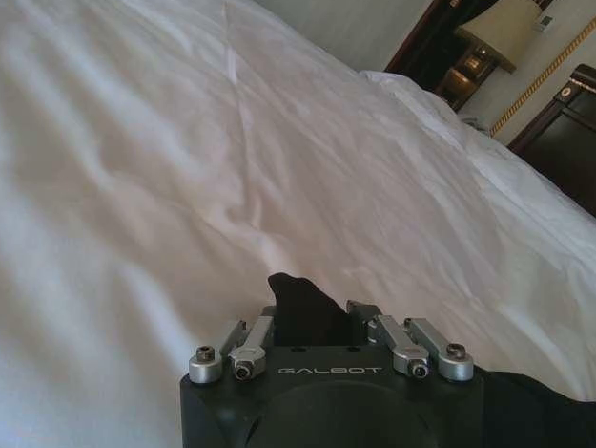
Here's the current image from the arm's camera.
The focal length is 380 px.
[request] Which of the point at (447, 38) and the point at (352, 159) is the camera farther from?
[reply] The point at (447, 38)
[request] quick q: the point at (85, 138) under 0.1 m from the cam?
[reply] Nope
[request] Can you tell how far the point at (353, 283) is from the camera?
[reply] About 0.300 m
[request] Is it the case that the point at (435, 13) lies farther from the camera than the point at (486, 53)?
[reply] Yep
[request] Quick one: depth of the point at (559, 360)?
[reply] About 0.434 m
